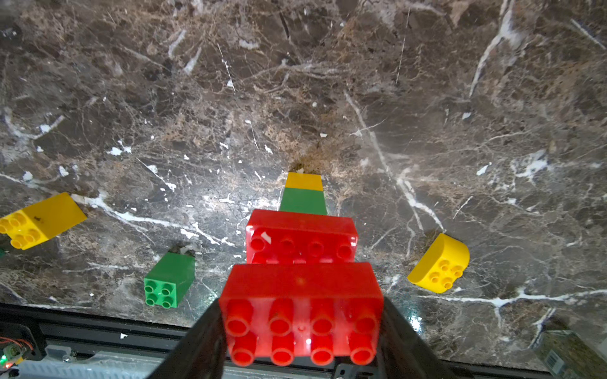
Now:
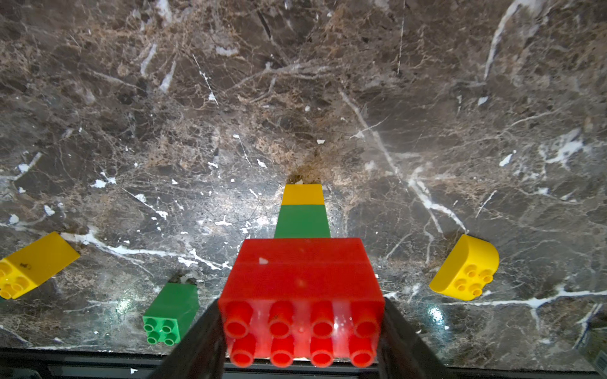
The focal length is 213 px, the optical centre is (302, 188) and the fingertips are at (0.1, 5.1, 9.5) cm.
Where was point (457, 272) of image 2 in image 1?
[432, 266]
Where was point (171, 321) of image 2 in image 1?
[170, 285]
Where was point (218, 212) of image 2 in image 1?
[223, 190]
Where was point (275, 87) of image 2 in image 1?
[288, 82]
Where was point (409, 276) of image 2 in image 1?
[390, 267]
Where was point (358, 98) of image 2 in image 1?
[360, 100]
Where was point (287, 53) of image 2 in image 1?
[302, 53]
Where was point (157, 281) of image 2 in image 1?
[158, 249]
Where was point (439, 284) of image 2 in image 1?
[416, 276]
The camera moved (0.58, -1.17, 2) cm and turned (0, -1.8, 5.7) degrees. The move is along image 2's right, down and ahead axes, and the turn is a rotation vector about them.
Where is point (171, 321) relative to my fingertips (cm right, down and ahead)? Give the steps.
Match in image 1: (170, 285)
Lens distortion: small, but non-square pixels can throw off triangulation
Depth ≈ 19.5 cm
Right of the camera ≈ -12.1 cm
Down from the camera ≈ 11.4 cm
From the fingertips = (right, down, depth) − fingertips = (-12.1, 11.4, 19.5) − (0.1, 5.1, 9.5) = (-12.2, 6.3, 10.0) cm
Between the fingers? no
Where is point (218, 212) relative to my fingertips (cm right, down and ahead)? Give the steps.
Match in image 1: (223, 190)
Lens distortion: small, but non-square pixels can throw off triangulation
Depth ≈ 19.8 cm
Right of the camera = (x − centre x) × depth / focal length = (218 − 302) × 19.8 / 213 = -7.8 cm
Down from the camera = (y − centre y) × depth / focal length = (212 − 188) × 19.8 / 213 = 2.2 cm
From the fingertips = (right, down, depth) − fingertips = (-7.8, 2.2, 19.8) − (0.1, 5.1, 9.5) = (-7.9, -2.9, 10.3) cm
Between the fingers? no
